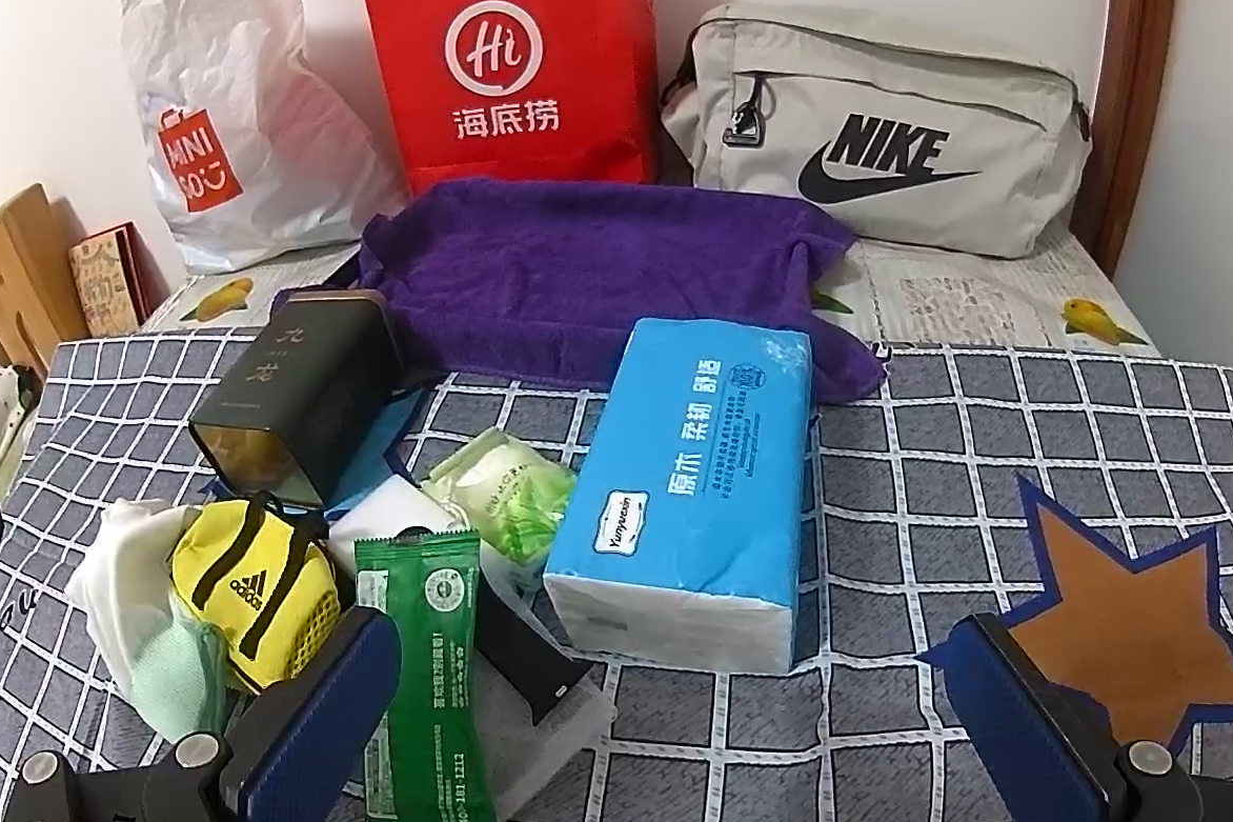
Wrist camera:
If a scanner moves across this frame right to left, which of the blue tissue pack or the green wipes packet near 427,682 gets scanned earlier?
The blue tissue pack.
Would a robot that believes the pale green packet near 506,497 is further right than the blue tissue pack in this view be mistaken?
Yes.
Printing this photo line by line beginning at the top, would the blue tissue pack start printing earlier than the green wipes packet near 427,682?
Yes.
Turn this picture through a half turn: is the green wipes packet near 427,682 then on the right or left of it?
Right.
